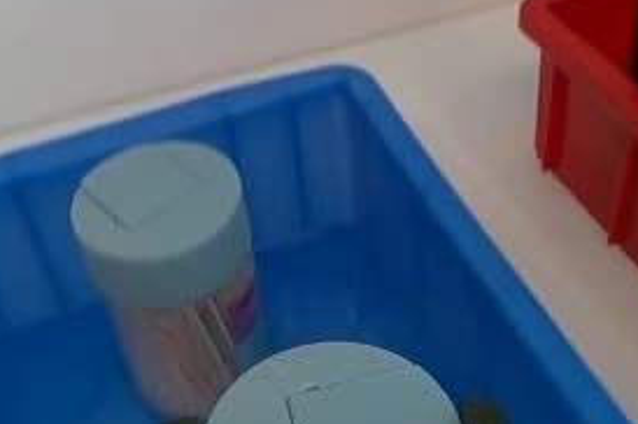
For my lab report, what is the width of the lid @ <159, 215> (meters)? approx. 0.045 metres
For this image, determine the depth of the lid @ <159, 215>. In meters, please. approx. 0.252 metres
